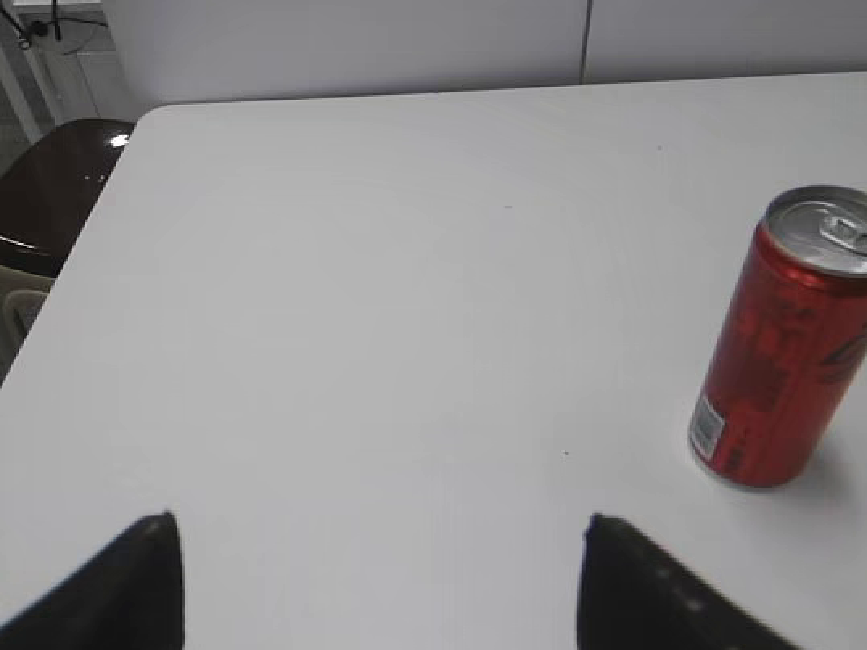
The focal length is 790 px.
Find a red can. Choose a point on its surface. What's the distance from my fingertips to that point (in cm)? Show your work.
Where the fingertips would meet: at (378, 593), depth ≈ 12.0 cm
Red can: at (782, 362), depth ≈ 32.5 cm
Ahead = object depth − fingertip depth = 32.5 − 12.0 = 20.5 cm
Right of the fingertips ≈ 16.9 cm
Down from the fingertips ≈ -3.4 cm
Distance = √(ahead² + right² + down²) = √(20.5² + 16.9² + (-3.4)²) = 26.8 cm
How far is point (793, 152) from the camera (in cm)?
56.8
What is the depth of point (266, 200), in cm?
57.3
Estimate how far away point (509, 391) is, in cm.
43.4
